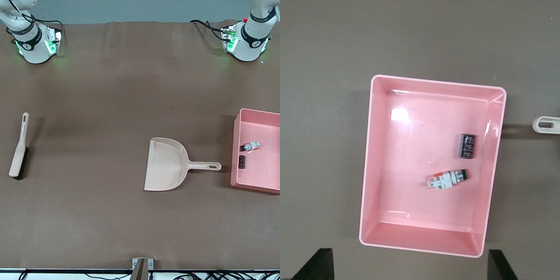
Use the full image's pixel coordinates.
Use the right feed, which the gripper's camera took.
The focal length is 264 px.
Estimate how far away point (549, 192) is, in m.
0.588
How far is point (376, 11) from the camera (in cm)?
54.7
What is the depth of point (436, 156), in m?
0.582
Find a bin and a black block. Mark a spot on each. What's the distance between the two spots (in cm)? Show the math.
Bin: pixel (374, 163), depth: about 53.8 cm
Black block: pixel (468, 144), depth: about 55.2 cm
Offset in the image plane: about 19.7 cm
Depth offset = 55.2 - 53.8 = 1.4 cm
Total distance = sqrt(offset in the image plane^2 + depth offset^2) = sqrt(19.7^2 + 1.4^2) = 19.7 cm
